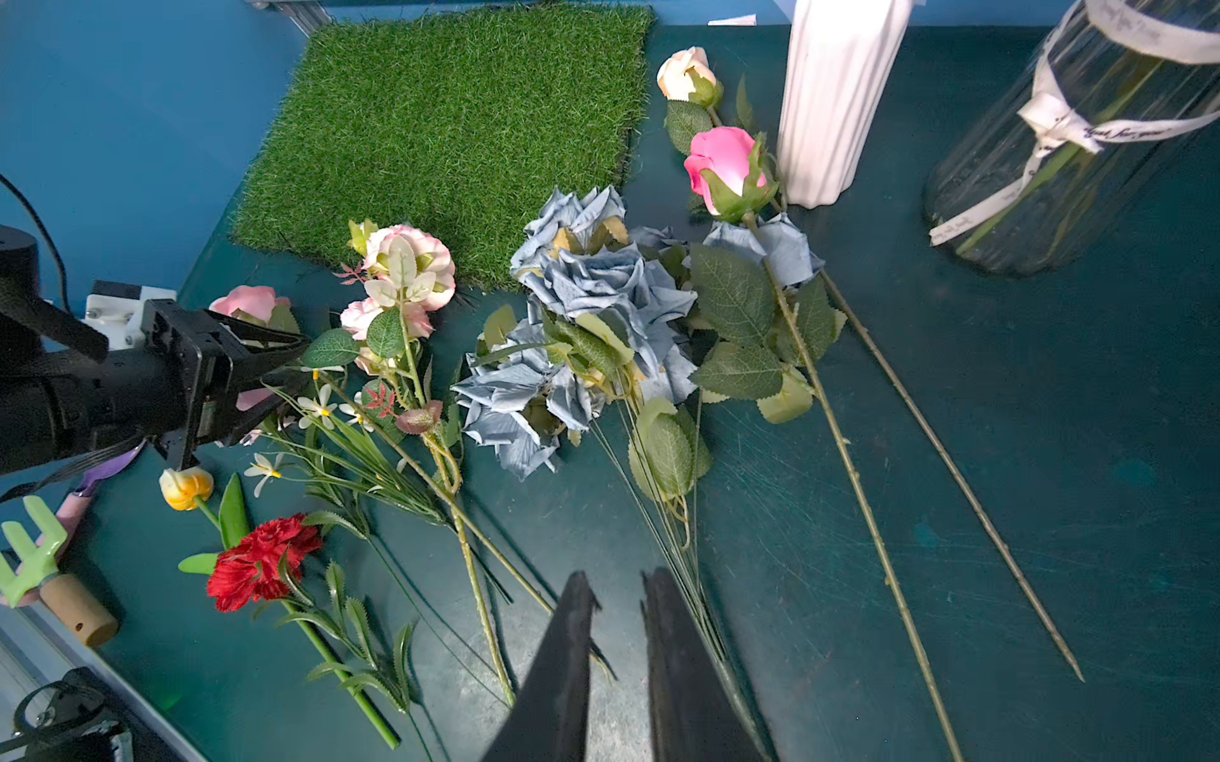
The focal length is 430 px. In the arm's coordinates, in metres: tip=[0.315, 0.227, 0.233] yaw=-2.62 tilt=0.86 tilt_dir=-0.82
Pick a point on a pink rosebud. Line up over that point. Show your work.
Pink rosebud: pixel (722, 147)
Spot straight below the gripper: (692, 563)
Error right in the picture ≈ 0.042 m
Error up in the picture ≈ 0.234 m
Picture right, in the arm's axes = (cos(yaw), sin(yaw)) = (cos(-2.62), sin(-2.62)) = (-0.867, -0.498)
Picture up, in the arm's axes = (-sin(yaw), cos(yaw)) = (0.498, -0.867)
Move = error right × picture right + error up × picture up = 0.042 × (-0.867, -0.498) + 0.234 × (0.498, -0.867) = (0.080, -0.224) m
Goal = tip + move = (0.315, 0.227) + (0.080, -0.224) = (0.395, 0.003) m
Length of the move = √(0.080² + (-0.224)²) = 0.238 m
Already lined up (within 0.02 m)? 0.238 ≥ 0.02, so no
